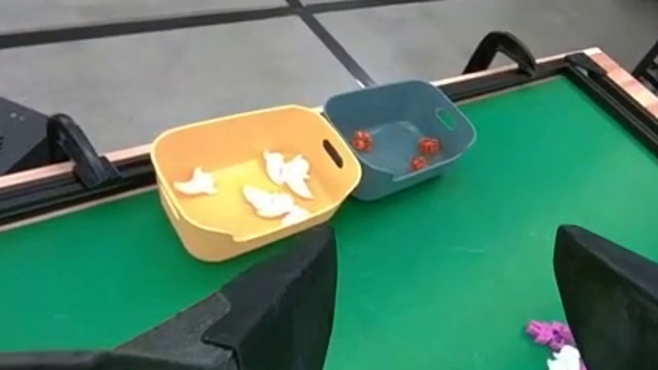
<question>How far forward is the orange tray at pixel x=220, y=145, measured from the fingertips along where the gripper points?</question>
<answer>about 30.5 cm</answer>
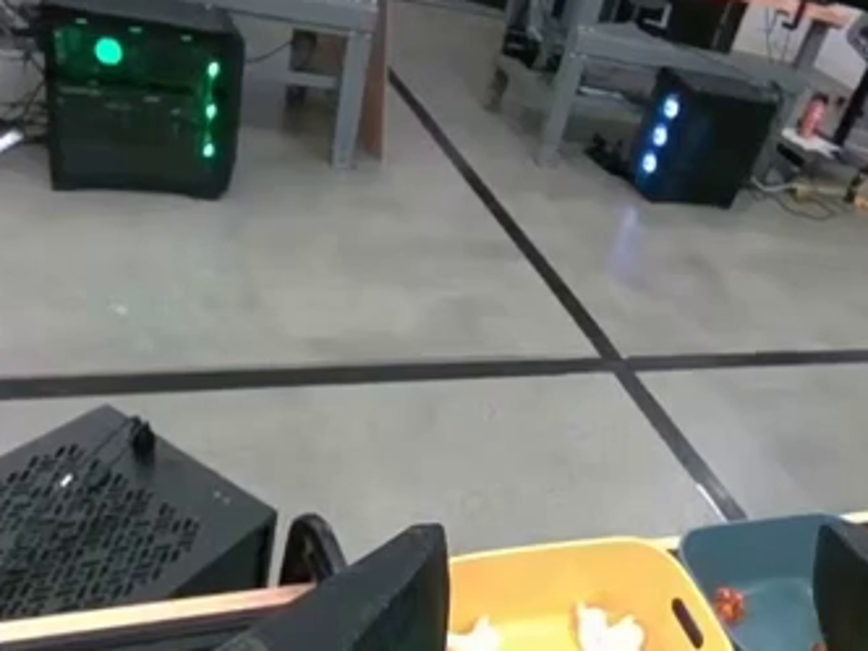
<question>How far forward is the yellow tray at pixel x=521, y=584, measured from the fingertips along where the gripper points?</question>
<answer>about 31.6 cm</answer>
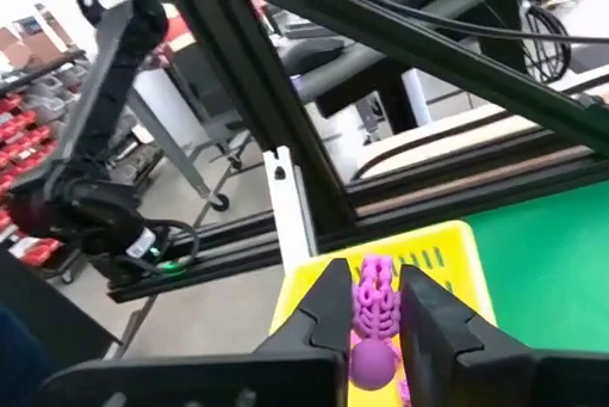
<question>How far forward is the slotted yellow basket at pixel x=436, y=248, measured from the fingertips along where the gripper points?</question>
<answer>about 9.7 cm</answer>
